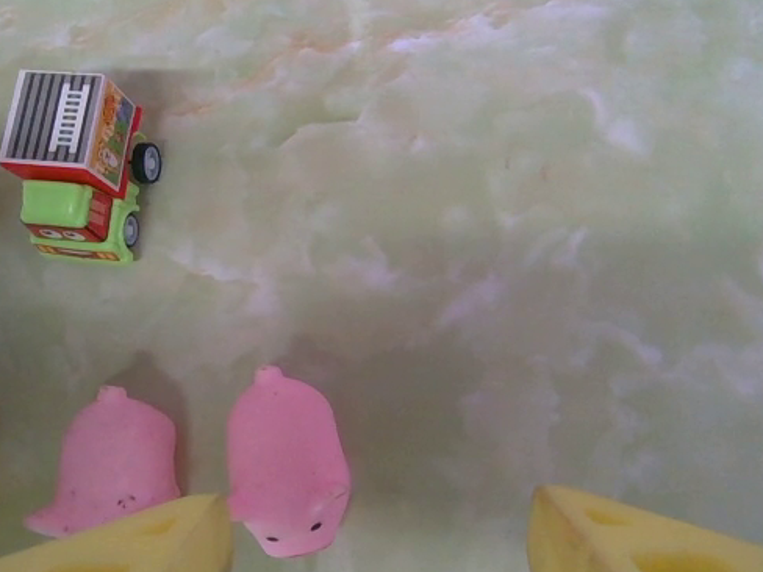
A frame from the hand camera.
- gripper opening for the pale-pink pig toy located at (290, 474): 30 mm
- est. length of the pale-pink pig toy located at (290, 474): 45 mm
- the pale-pink pig toy located at (290, 474) to the stripe-roofed truck located at (74, 143) straight line: 106 mm
